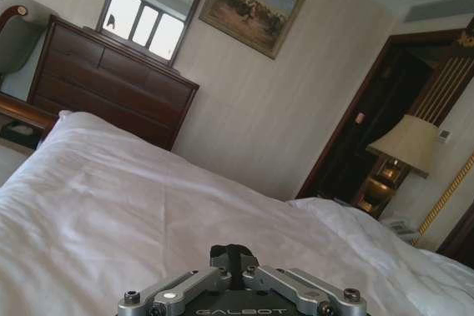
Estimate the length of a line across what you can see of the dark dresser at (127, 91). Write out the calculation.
Actual size ≈ 111.9 cm
Edges: (40, 60), (186, 112)
Size in pixels = √((186 - 40)² + (112 - 60)²) = 155 px
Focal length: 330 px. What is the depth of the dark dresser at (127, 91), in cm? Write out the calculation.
Distance = focal length · actual size / size in pixels = 330 · 111.9 / 155 = 238.2 cm
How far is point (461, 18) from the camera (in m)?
2.485
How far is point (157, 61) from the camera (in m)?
2.862
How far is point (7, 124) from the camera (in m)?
2.330
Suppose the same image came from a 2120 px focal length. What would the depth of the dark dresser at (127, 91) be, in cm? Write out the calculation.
Distance = focal length · actual size / size in pixels = 2120 · 111.9 / 155 = 1530.5 cm
